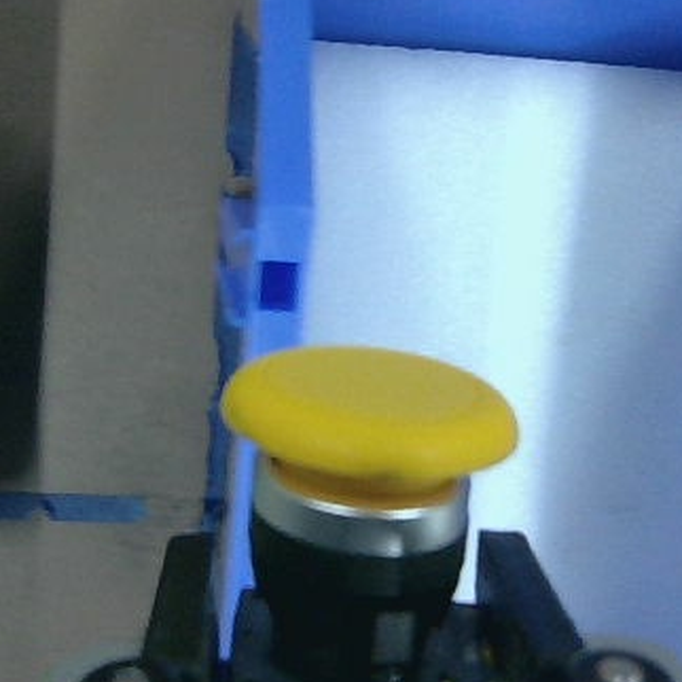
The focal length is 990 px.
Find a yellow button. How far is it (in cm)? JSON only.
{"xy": [388, 422], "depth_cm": 13.3}
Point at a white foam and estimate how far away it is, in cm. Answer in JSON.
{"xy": [572, 231], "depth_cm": 31.8}
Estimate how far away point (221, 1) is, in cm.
32.8
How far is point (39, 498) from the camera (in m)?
0.342
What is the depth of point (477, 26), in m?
0.295
